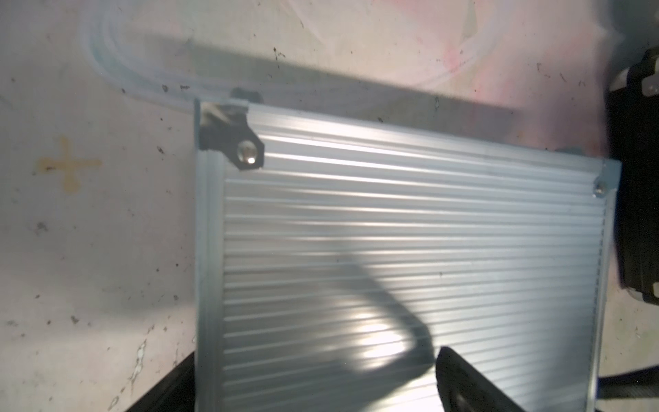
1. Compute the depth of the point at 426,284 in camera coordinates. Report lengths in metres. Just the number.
0.098
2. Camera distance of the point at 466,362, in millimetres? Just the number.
81
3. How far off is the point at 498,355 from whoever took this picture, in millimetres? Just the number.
109
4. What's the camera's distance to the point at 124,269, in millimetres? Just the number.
117
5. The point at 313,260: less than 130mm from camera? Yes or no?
yes
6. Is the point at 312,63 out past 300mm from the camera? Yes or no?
no
